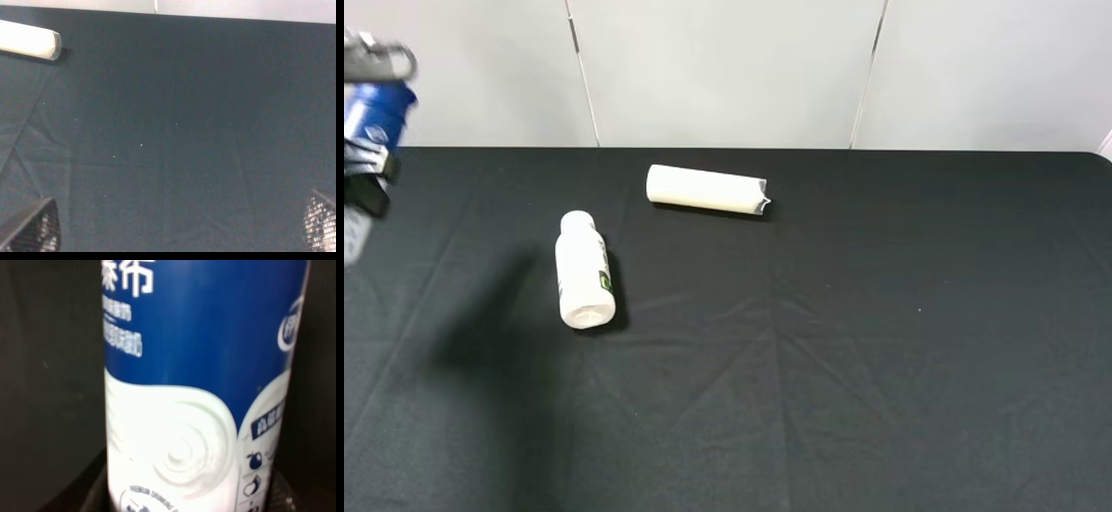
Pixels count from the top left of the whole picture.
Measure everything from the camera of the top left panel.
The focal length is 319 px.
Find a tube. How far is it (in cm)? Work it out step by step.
Location: (29, 44)
Endpoints: (27, 55), (32, 26)
Apparent size = √((32 - 27)² + (55 - 26)²) = 29 px
Real size ≈ 5.0 cm
Distance from the camera = focal length × real size / apparent size = 319 × 5.0 / 29 = 55.0 cm
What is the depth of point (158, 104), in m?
0.492
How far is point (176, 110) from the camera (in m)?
0.485
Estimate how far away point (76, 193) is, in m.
0.399
